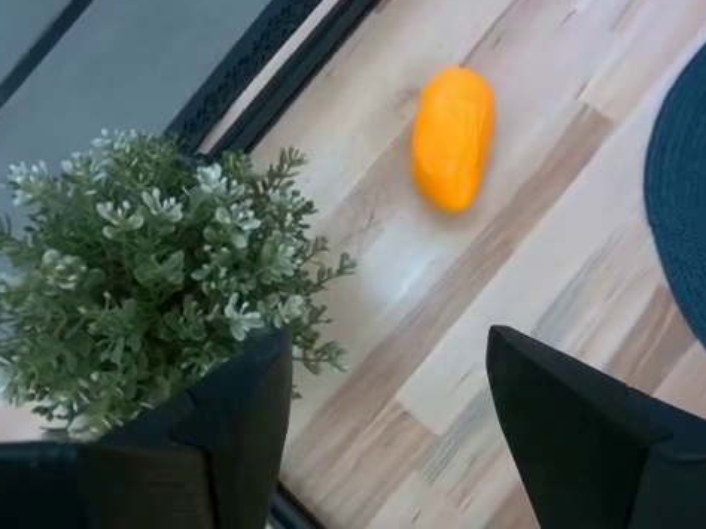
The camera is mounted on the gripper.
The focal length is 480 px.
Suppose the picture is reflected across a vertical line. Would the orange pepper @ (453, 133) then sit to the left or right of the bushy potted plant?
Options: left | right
left
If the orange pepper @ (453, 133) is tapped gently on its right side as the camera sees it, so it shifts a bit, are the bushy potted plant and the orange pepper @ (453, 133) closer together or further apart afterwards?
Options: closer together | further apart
closer together
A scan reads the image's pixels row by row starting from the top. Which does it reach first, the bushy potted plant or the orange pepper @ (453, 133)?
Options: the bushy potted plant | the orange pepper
the orange pepper
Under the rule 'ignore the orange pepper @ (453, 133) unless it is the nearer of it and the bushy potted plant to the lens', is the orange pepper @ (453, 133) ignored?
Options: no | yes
yes
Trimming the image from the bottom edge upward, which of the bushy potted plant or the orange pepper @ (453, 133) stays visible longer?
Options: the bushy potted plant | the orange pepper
the orange pepper
